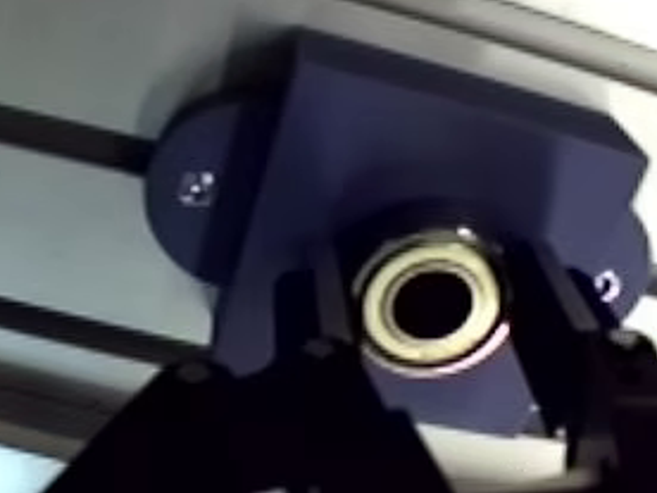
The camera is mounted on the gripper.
The camera sees the spot at pixel (x=401, y=65) at a depth of 0.181 m.
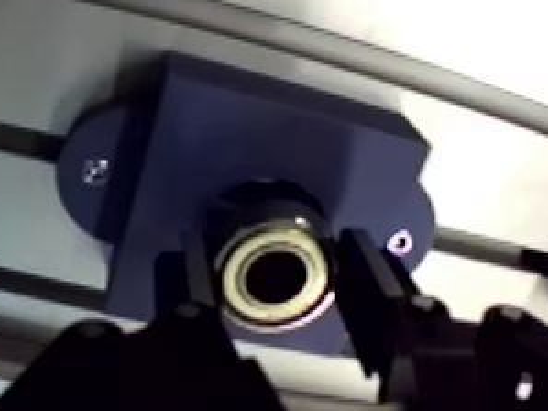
The camera sees the dark blue housing near (x=195, y=151) at a depth of 0.180 m.
